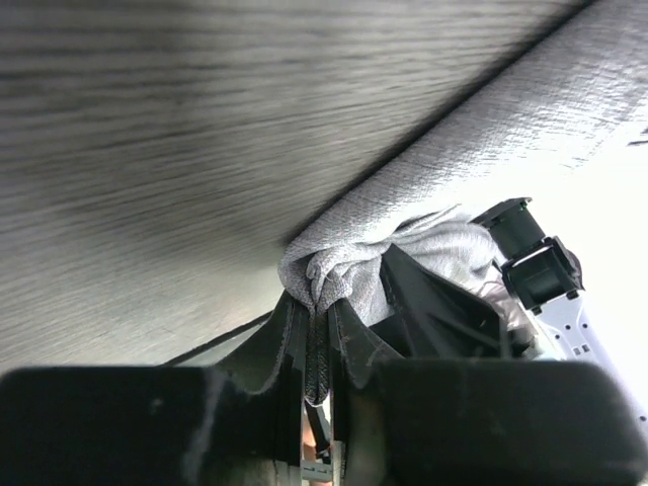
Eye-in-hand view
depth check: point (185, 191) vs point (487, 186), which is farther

point (487, 186)

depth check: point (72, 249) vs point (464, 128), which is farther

point (464, 128)

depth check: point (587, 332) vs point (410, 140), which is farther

point (587, 332)

